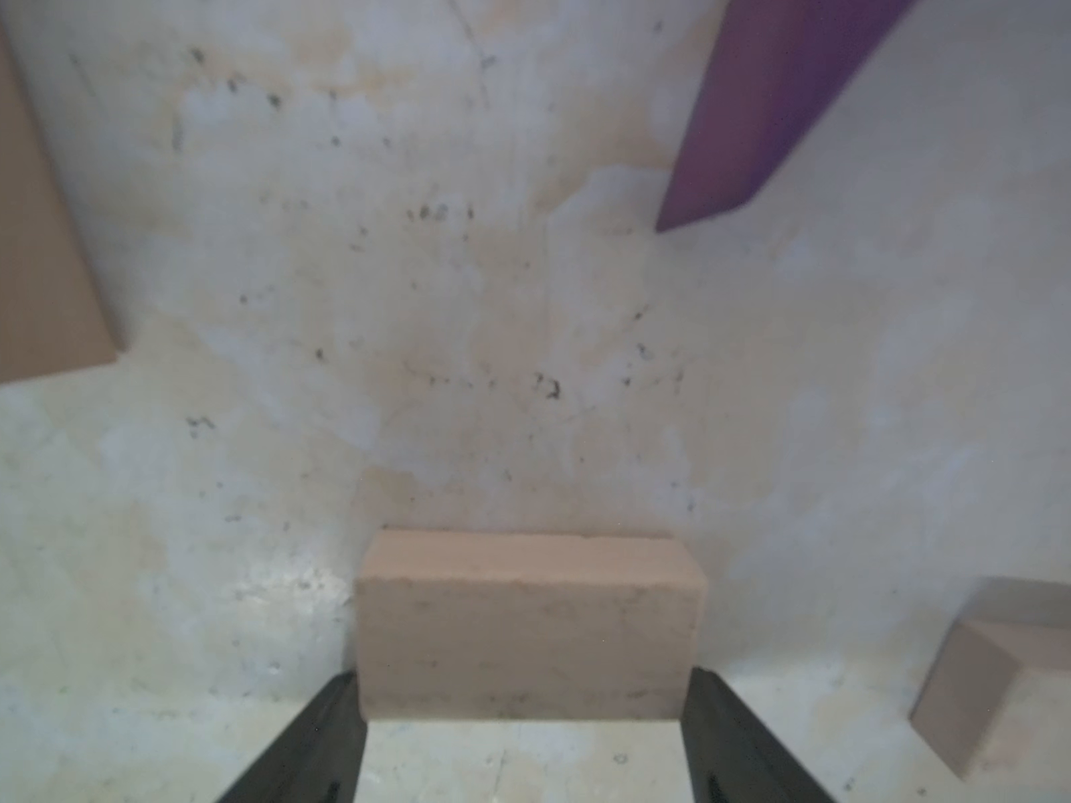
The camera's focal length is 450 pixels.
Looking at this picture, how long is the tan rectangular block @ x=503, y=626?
about 5.6 cm
